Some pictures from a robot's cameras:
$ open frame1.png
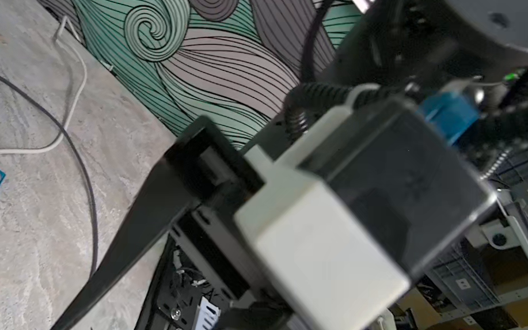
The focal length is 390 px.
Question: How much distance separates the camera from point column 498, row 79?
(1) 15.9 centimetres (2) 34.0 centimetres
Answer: 1

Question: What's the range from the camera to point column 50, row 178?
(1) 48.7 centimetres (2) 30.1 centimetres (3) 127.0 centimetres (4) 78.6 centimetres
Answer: 1

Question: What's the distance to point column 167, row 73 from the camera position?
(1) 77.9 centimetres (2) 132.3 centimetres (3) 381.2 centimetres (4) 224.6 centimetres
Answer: 1

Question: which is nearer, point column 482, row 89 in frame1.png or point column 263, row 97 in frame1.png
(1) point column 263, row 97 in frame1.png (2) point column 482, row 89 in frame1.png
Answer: 2

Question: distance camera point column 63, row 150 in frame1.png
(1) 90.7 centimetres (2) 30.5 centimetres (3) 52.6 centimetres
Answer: 3

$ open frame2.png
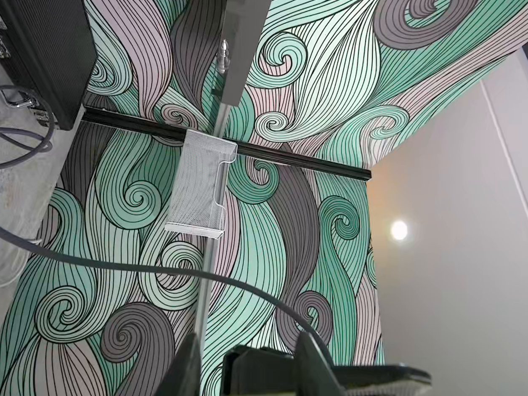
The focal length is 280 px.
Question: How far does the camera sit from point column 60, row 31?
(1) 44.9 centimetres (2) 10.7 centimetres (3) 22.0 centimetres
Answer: 1

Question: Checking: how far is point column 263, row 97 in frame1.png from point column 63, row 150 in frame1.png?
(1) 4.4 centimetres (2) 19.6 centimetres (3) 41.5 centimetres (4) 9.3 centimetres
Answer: 3

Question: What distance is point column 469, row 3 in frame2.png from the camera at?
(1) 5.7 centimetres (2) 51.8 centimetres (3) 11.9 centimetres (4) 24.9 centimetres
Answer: 2

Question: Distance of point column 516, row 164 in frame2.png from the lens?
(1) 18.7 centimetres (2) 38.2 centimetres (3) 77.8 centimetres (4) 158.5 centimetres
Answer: 4

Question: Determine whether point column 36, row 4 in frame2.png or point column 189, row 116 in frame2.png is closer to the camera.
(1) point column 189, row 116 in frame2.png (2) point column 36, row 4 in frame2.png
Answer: 2

